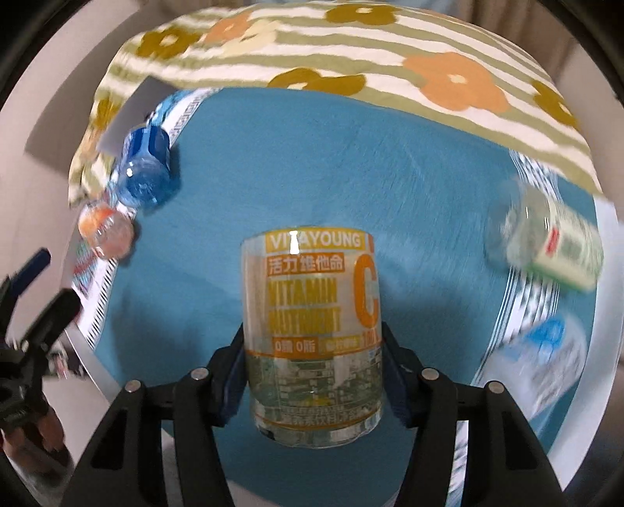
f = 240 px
Please estimate how far the spot at (x=442, y=270) lies from the spot at (x=149, y=300). [cm]
26.7 cm.
Check whether the distance from the camera to the spot at (x=364, y=90) exceeds 80 cm.
No.
What depth does the camera see the spot at (x=149, y=300) at? [cm]
20.3 cm.
What is the Euclidean distance between the spot at (x=364, y=90) and the spot at (x=480, y=335)? [cm]
49.1 cm.
From the camera, how far is the spot at (x=285, y=83)? [cm]
45.0 cm.
Nearer to camera: the spot at (x=145, y=279), or the spot at (x=347, y=461)?
The spot at (x=347, y=461).
How far is the spot at (x=285, y=83) located from the spot at (x=145, y=279)? [cm]
52.1 cm.
